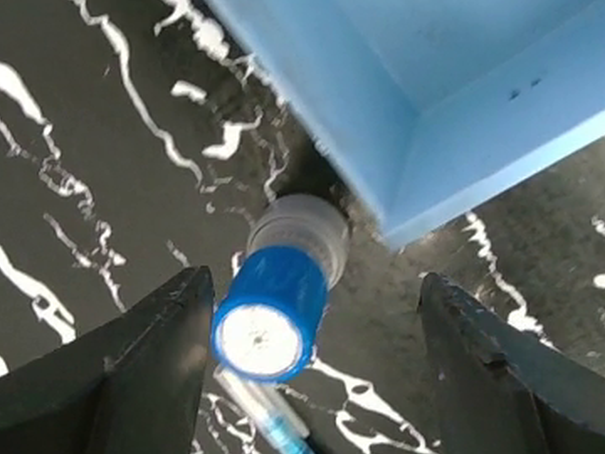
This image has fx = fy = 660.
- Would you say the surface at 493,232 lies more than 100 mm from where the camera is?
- yes
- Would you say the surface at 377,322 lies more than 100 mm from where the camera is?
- yes
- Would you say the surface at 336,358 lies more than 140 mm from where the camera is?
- yes
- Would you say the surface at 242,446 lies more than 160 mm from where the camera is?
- yes
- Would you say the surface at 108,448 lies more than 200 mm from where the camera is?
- no
